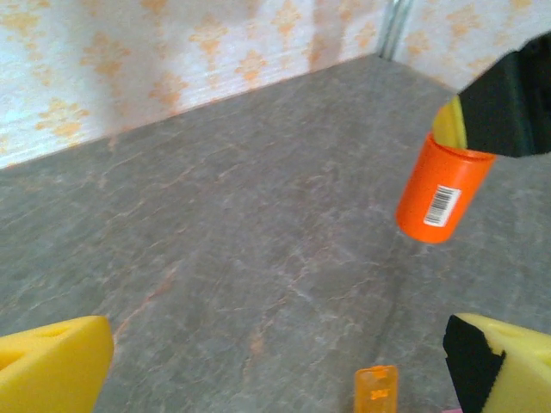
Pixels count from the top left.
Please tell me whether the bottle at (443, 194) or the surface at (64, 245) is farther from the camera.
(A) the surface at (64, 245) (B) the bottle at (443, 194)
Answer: (A) the surface at (64, 245)
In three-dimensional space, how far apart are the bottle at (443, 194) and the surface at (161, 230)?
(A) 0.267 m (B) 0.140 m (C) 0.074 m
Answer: (A) 0.267 m
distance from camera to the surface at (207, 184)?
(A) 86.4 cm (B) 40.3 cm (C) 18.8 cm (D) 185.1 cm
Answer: (B) 40.3 cm
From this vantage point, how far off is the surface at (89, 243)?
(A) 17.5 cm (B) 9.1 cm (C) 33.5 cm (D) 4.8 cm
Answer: (C) 33.5 cm
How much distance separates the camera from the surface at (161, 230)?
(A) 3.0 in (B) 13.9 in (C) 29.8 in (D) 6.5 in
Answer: (B) 13.9 in
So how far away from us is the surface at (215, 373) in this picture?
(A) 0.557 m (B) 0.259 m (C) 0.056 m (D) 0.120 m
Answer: (B) 0.259 m
